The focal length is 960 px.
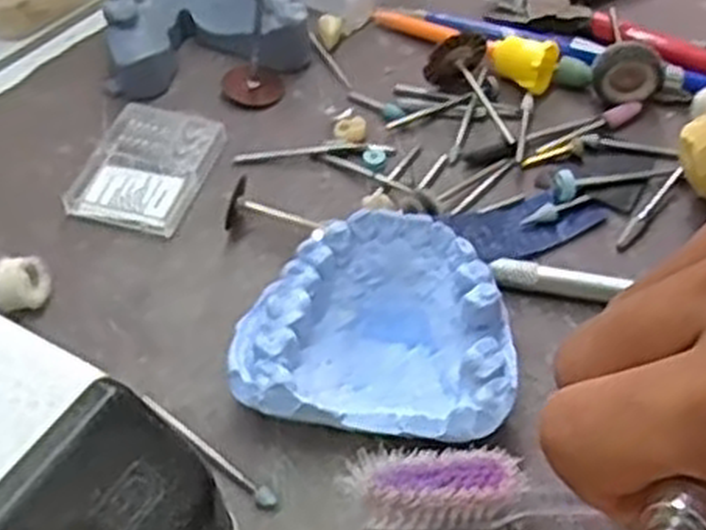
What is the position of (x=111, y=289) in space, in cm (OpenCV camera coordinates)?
(-6.7, 0.6, 28.1)

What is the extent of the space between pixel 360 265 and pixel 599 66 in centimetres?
12.1

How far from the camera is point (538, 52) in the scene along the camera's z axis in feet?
1.049

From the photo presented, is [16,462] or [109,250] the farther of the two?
[109,250]

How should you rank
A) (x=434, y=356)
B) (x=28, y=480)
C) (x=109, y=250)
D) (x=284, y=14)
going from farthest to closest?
(x=284, y=14) > (x=109, y=250) > (x=434, y=356) > (x=28, y=480)

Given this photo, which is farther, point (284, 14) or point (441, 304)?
point (284, 14)

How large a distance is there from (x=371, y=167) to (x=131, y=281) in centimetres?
8.1

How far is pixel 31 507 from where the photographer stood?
170 millimetres

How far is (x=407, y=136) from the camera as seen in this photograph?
0.318 meters

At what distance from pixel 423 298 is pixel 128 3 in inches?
5.95

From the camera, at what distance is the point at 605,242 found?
11.30 inches

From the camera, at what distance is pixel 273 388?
23.5cm

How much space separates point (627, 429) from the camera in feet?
0.520

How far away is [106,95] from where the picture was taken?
0.332 m

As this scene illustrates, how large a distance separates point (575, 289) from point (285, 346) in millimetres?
87

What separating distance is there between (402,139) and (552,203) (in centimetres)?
5.5

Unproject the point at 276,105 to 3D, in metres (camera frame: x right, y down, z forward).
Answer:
(-0.025, -0.054, 0.328)

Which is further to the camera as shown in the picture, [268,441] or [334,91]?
[334,91]

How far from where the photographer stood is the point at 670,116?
322 millimetres

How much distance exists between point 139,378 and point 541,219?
12.5cm

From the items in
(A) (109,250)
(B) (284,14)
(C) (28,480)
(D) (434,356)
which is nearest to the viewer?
(C) (28,480)

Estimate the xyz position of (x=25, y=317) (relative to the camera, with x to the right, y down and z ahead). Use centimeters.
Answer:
(-8.8, 1.4, 27.3)

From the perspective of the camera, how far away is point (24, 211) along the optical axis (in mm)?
299
